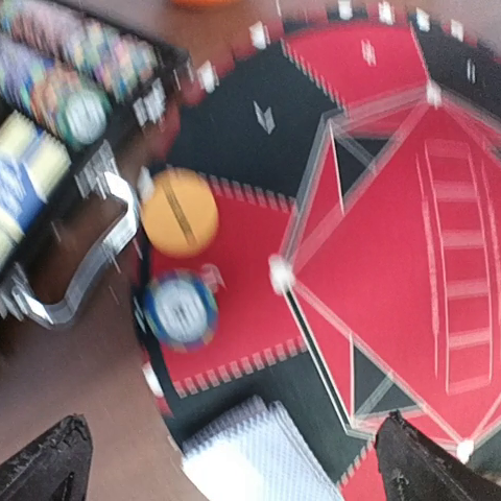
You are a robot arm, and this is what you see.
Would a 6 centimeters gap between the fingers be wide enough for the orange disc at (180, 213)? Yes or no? yes
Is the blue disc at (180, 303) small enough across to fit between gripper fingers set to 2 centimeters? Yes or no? no
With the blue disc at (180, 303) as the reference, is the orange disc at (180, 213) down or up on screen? up
